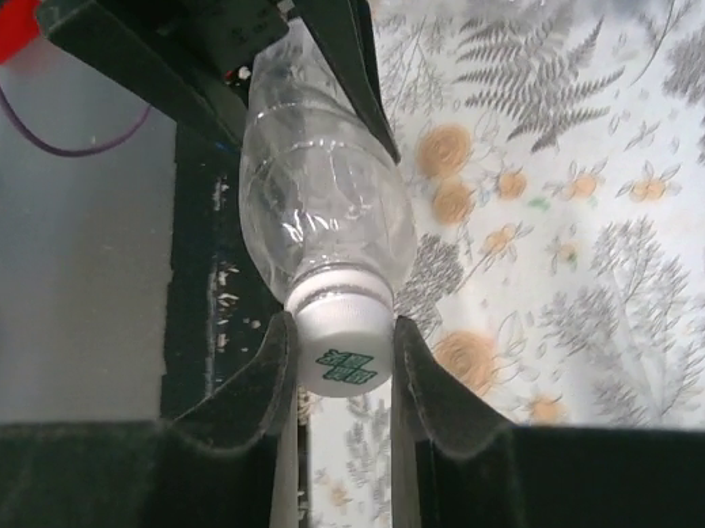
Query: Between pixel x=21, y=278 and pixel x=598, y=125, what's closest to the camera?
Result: Pixel x=598, y=125
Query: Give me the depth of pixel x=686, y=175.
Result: Roughly 28.4 cm
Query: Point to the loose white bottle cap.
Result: No loose white bottle cap visible
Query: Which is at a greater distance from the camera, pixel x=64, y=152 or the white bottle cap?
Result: Pixel x=64, y=152
